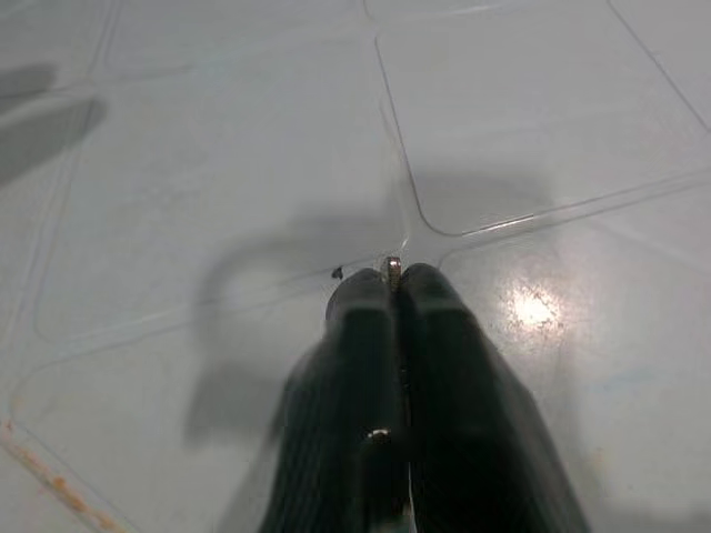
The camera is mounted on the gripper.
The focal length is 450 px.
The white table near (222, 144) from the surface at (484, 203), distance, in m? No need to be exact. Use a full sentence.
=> The direct distance between the white table near (222, 144) and the surface at (484, 203) works out to 0.09 metres.
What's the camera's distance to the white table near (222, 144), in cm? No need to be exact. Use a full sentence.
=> In this image, the depth of the white table near (222, 144) is roughly 15 centimetres.
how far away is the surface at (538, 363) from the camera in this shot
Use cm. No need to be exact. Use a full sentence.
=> From where the picture was taken, the surface at (538, 363) is about 11 centimetres away.
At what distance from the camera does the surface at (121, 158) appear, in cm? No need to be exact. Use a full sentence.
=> Seen from the camera, the surface at (121, 158) lies at a depth of 15 centimetres.
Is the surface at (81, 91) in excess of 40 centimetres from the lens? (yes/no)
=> no
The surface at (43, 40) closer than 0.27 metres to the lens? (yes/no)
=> yes
